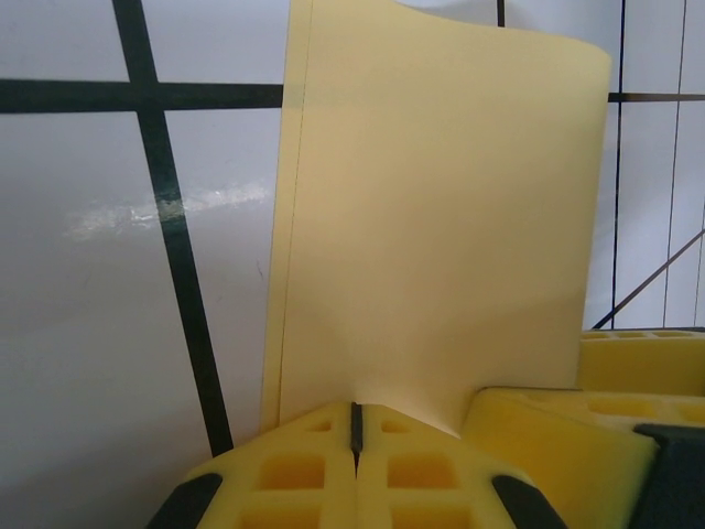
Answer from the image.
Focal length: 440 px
**How far across, left or right, is the pale-yellow sheet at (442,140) from the jaws?**
right 0.020 m

**Is the pale-yellow sheet still farther away than 0.02 m along the line the tool tip is pointing?**
yep

**What is the vertical displacement of the pale-yellow sheet from the gripper axis in the gripper frame?**
up 0.053 m

